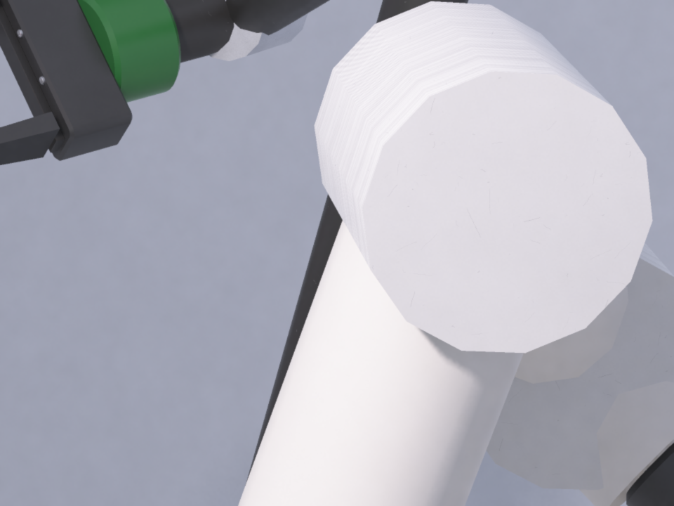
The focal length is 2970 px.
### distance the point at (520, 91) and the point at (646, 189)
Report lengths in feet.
About 0.2 ft, straight-line.

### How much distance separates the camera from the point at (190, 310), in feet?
Its depth is about 12.3 ft.

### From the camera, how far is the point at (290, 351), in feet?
Somewhere near 5.4 ft.

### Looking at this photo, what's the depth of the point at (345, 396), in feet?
The depth is 3.5 ft.

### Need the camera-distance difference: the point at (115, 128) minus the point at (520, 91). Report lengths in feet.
Roughly 2.7 ft farther from the camera.

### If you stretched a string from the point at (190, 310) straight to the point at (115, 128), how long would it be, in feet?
About 6.4 ft, straight-line.

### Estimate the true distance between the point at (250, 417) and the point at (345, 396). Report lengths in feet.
~8.9 ft

